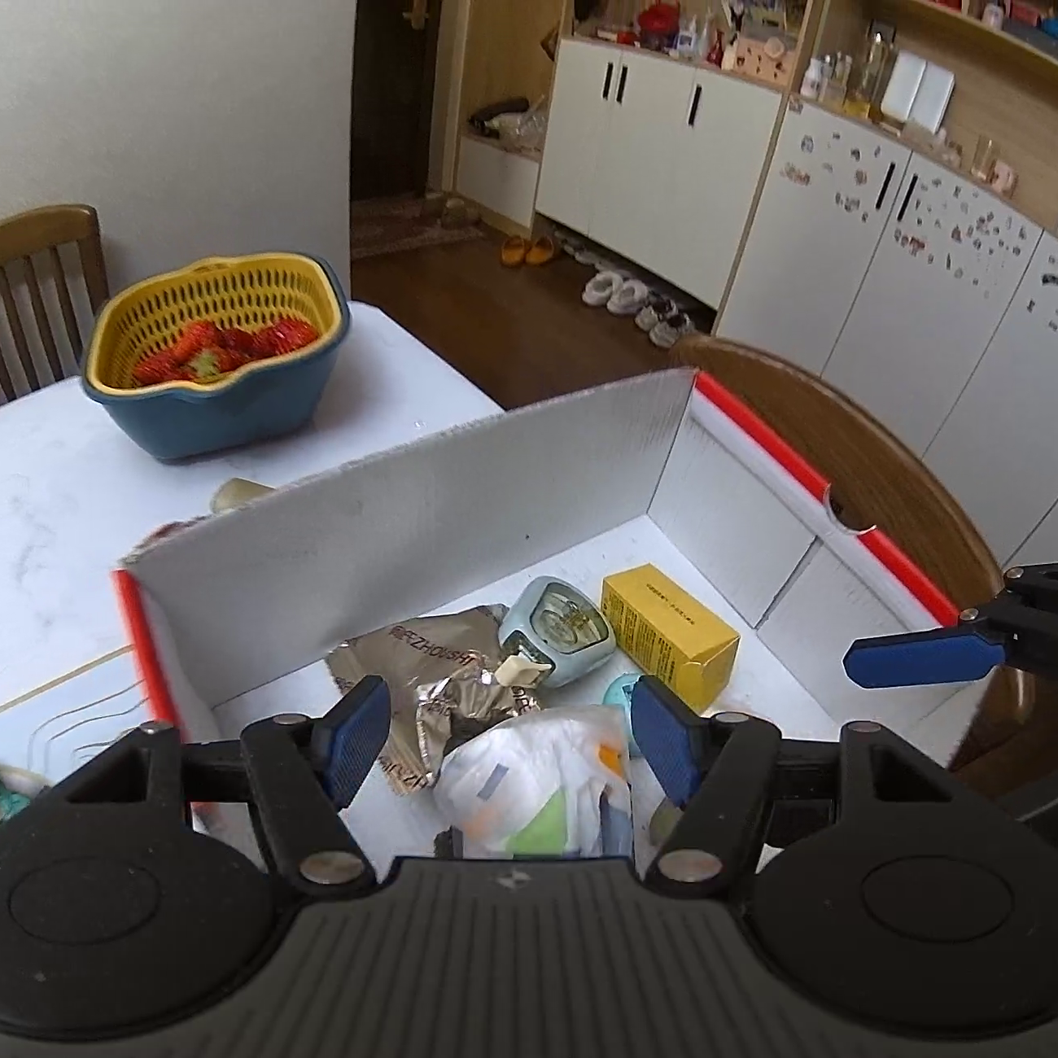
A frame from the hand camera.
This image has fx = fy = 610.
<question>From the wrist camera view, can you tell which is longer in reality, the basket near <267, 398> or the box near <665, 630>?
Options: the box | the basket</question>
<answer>the basket</answer>
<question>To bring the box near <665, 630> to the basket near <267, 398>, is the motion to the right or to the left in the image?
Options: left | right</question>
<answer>left</answer>
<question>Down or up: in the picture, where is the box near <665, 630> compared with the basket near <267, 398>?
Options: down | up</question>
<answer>down</answer>
